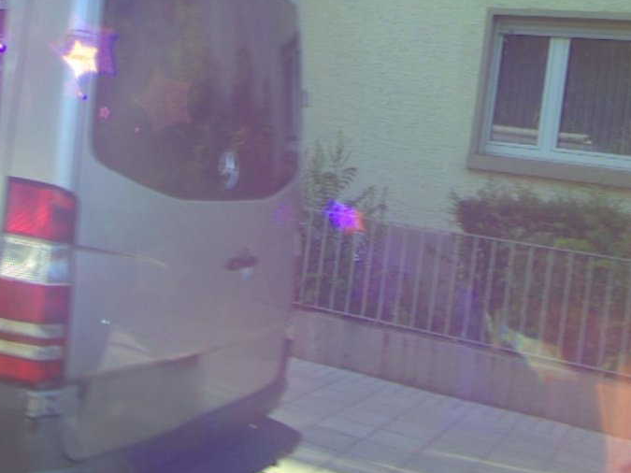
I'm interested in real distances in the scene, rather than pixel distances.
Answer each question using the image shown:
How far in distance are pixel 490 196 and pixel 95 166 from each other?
5718 millimetres

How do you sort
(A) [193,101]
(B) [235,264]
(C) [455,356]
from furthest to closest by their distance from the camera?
(C) [455,356], (B) [235,264], (A) [193,101]

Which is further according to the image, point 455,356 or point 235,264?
point 455,356

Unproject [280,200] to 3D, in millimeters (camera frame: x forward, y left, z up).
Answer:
(3860, 152, 145)

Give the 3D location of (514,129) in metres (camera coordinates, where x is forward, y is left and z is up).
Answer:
(10.09, -2.05, 1.09)

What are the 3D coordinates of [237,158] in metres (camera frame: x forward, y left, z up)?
(3.55, 0.30, 0.29)

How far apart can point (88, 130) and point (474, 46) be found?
7.60 metres

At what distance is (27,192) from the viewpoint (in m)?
2.58

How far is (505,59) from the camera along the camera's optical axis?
33.1 ft

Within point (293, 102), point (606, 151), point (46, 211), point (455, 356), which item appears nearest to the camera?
point (46, 211)

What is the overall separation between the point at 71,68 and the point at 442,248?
295 inches

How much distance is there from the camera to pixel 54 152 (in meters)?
2.58

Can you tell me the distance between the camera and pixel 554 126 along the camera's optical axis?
9627 millimetres

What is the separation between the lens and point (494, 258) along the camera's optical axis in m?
7.37

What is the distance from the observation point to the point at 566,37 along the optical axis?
9504 millimetres

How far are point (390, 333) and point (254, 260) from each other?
346cm

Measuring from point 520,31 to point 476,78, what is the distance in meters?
0.62

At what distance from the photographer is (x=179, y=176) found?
9.85 feet

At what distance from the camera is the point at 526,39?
1000 centimetres

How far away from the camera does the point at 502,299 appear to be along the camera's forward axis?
760cm

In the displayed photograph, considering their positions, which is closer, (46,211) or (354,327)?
(46,211)

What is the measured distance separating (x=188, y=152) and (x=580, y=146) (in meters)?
7.37
